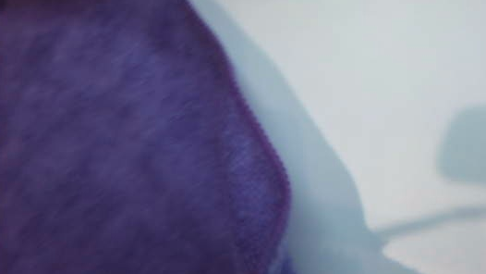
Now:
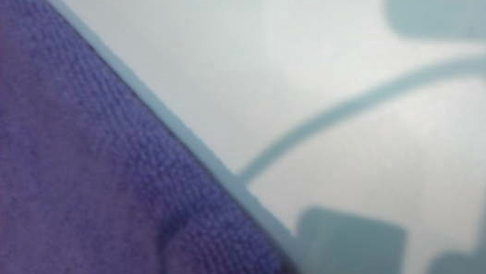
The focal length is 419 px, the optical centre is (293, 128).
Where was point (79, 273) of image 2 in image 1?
out of view
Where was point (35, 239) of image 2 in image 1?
out of view
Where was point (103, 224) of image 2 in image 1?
out of view
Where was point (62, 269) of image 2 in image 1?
out of view
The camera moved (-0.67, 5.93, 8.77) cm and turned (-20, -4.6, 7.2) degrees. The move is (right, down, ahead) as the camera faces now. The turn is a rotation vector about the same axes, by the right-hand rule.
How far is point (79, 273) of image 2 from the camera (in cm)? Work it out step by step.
In image 1: out of view, so can't triangulate
Depth ≈ 13.6 cm
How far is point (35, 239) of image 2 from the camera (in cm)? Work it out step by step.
In image 1: out of view, so can't triangulate
Depth ≈ 14.5 cm
